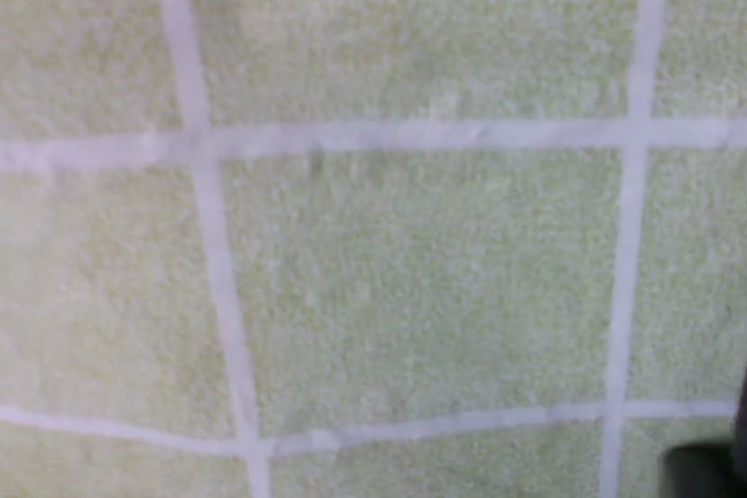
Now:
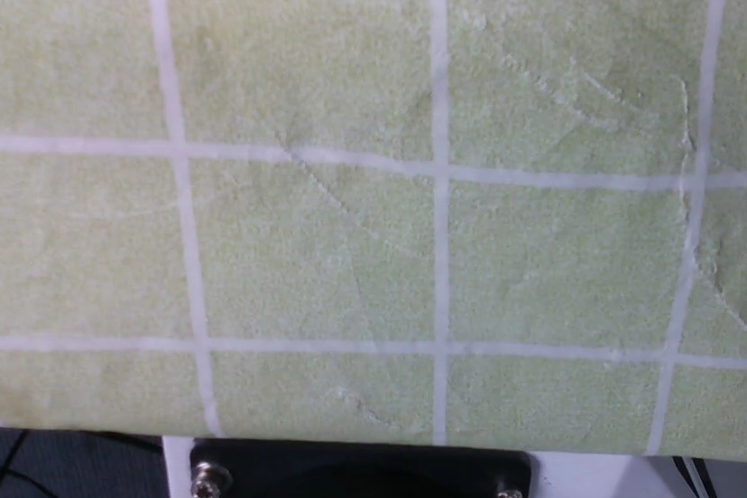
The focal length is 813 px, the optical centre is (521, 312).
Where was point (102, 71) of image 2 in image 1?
out of view
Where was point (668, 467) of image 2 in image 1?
out of view
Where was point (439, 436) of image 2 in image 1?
out of view
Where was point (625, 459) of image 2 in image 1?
out of view
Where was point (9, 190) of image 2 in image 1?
out of view
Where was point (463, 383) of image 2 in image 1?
out of view
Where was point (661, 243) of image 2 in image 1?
out of view
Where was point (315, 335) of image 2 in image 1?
out of view
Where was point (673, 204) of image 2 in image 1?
out of view
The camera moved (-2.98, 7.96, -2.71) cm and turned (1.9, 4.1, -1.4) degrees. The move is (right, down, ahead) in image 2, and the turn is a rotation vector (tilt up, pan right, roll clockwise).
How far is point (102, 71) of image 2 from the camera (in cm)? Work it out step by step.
Same point in image 1: out of view, so can't triangulate
Depth ≈ 14.2 cm
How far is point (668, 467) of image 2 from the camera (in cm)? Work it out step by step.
Same point in image 1: out of view, so can't triangulate
Depth ≈ 20.0 cm
